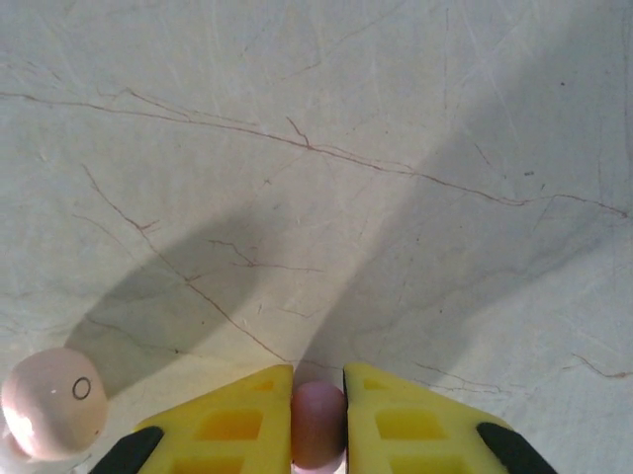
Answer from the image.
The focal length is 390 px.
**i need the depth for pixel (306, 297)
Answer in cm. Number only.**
9.3

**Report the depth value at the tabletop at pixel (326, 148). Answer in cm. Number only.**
8.7

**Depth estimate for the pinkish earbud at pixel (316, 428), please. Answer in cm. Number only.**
8.5

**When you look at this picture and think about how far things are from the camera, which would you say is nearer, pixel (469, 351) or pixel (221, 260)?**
pixel (221, 260)

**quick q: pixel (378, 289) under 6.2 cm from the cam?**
No.

